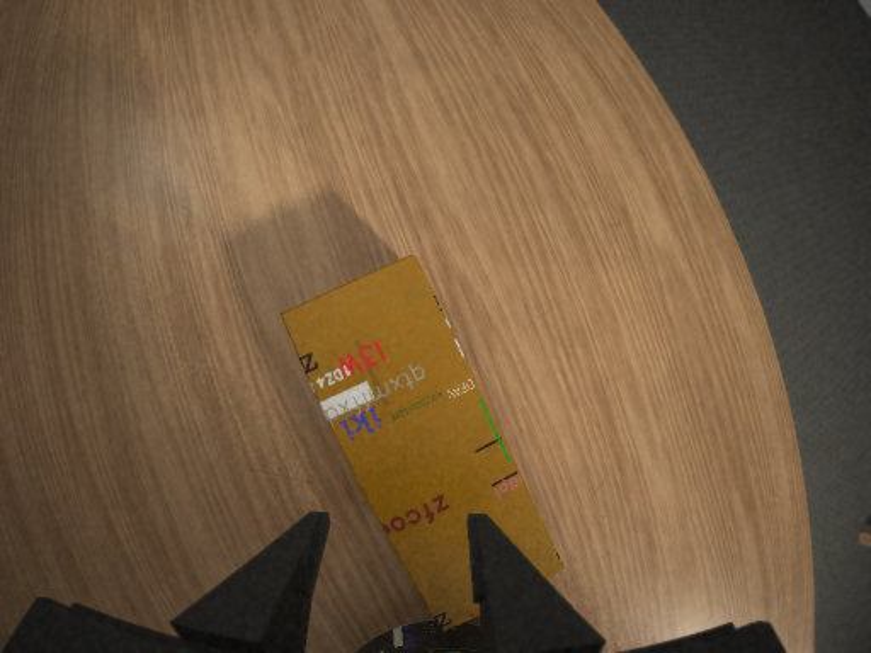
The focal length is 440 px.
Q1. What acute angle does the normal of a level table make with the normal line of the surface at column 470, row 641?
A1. About 90°

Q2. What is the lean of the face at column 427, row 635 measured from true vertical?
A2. About 0°

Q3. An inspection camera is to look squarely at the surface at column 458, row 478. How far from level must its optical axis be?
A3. About 90°

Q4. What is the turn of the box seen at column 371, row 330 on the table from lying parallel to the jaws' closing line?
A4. About 65°

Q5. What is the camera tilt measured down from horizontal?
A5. About 80°

